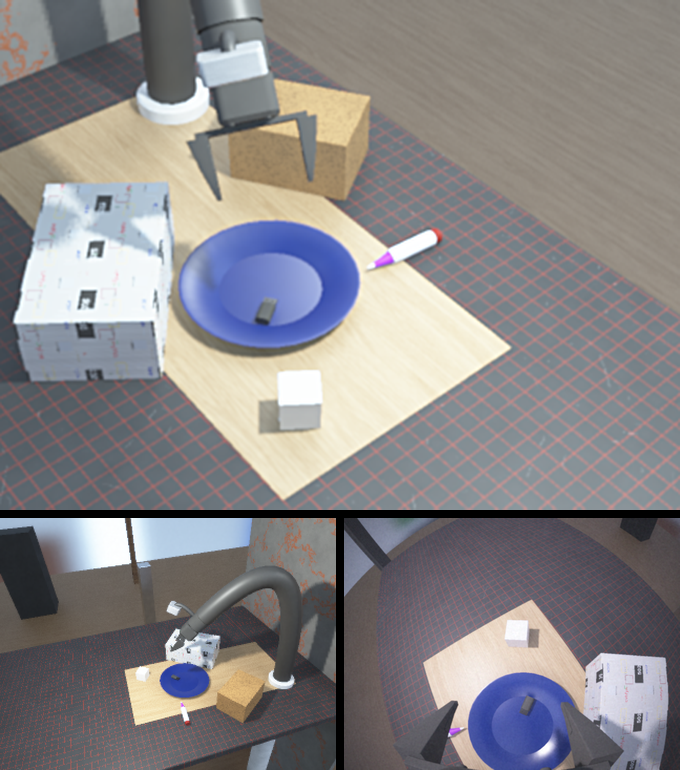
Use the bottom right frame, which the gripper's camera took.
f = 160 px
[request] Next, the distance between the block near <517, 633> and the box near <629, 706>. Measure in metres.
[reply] My estimate is 0.217 m.
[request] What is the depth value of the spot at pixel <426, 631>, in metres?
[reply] Maybe 0.370 m.
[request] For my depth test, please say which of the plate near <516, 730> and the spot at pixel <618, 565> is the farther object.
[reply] The spot at pixel <618, 565> is more distant.
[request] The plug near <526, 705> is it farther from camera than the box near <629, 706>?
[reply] yes
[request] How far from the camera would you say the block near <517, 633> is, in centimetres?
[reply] It's about 28.3 cm away.
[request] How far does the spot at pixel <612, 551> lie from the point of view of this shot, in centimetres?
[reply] The spot at pixel <612, 551> sits about 160.3 cm away.
